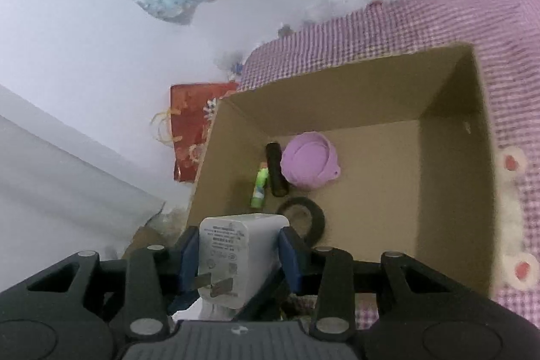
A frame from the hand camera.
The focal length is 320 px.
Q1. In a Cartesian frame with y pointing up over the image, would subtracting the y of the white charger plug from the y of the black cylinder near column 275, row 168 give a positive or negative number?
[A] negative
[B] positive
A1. B

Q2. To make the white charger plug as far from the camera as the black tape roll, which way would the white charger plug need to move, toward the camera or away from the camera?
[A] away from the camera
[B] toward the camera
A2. A

